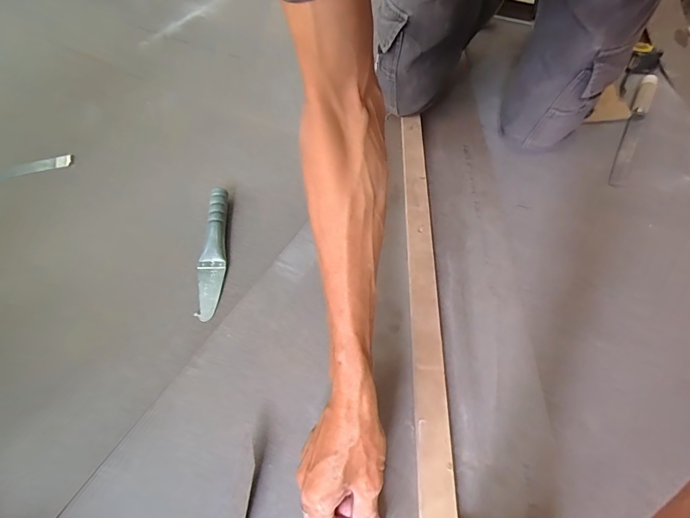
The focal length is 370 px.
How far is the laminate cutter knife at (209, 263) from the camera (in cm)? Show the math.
Edges: (225, 189), (202, 322)
True size across the view ≈ 18.6 cm
Apparent size = √((225 − 202)² + (322 − 189)²) = 135 px
Depth = focal length × true size / apparent size = 370 × 18.6 / 135 = 51.0 cm
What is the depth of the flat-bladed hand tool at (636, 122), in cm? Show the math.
Edges: (651, 73), (614, 186)
True size across the view ≈ 21.3 cm
Apparent size = √((651 − 614)² + (186 − 73)²) = 119 px
Depth = focal length × true size / apparent size = 370 × 21.3 / 119 = 66.2 cm
